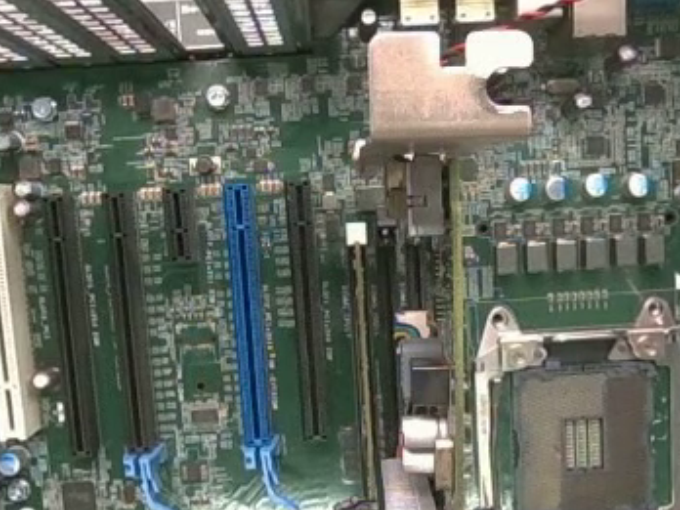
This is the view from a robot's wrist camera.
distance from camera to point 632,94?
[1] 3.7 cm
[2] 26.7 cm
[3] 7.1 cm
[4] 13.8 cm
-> [2]
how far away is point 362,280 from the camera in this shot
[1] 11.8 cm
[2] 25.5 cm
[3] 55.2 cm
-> [2]
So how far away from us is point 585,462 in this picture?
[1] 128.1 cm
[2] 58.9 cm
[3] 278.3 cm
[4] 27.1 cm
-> [4]
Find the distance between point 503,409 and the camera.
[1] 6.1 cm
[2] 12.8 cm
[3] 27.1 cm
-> [3]
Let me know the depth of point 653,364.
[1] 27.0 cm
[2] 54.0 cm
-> [1]
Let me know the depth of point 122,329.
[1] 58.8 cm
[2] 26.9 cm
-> [2]
